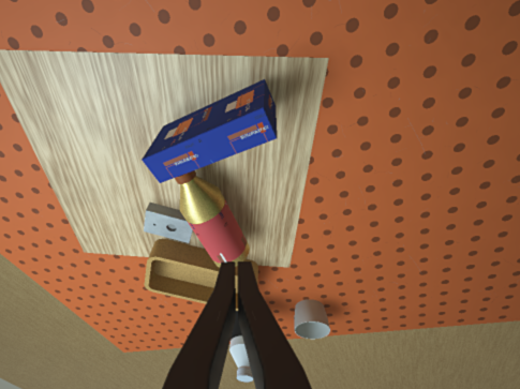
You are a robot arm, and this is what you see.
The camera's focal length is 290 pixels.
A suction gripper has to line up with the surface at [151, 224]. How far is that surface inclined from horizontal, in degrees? 0
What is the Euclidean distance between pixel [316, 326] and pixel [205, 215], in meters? 0.408
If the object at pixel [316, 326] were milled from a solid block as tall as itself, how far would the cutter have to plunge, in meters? 0.044
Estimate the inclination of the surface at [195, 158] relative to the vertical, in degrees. 90
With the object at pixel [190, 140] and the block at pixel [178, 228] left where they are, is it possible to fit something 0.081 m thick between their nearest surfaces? yes
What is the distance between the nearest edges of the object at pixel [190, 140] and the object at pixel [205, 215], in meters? 0.020
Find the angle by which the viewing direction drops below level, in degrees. 52
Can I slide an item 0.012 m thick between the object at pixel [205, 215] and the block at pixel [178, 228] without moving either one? no
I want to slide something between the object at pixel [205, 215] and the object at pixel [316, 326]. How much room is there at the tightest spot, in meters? 0.220
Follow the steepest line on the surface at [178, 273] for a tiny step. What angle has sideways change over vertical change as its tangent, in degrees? 89
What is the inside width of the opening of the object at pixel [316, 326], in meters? 0.070
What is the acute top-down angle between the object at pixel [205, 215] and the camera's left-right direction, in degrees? 71
